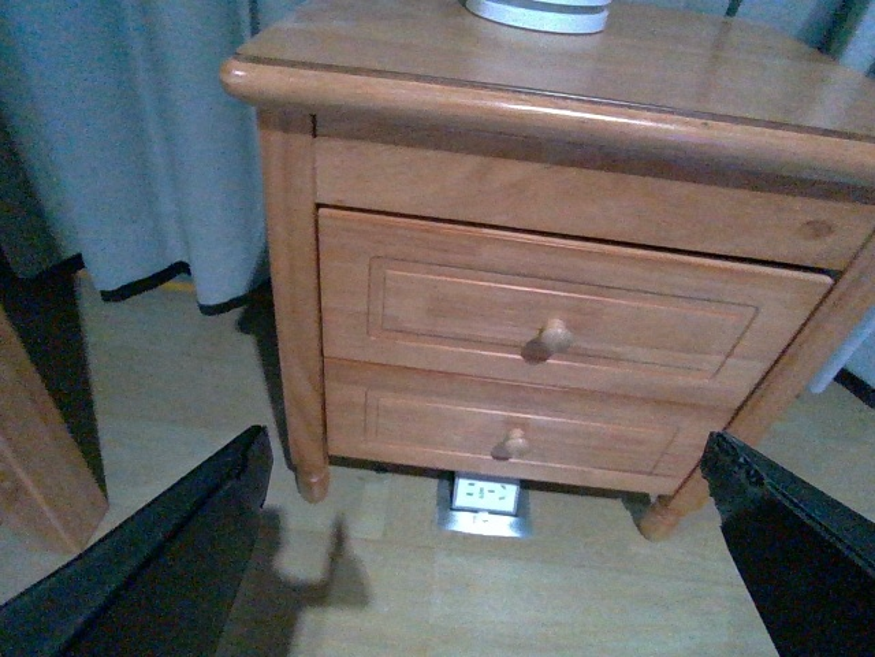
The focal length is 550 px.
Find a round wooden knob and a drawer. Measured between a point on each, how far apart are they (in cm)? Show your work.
Round wooden knob: at (514, 445), depth ≈ 50.3 cm
Drawer: at (424, 294), depth ≈ 40.9 cm
Gap in the image plane ≈ 15.4 cm
Depth gap = 50.3 - 40.9 = 9.4 cm
Straight-line distance = √(gap in the image plane² + depth gap²) = √(15.4² + 9.4²) = 18.0 cm
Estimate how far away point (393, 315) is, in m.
0.42
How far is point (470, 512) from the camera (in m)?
0.66
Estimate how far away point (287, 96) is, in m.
0.32
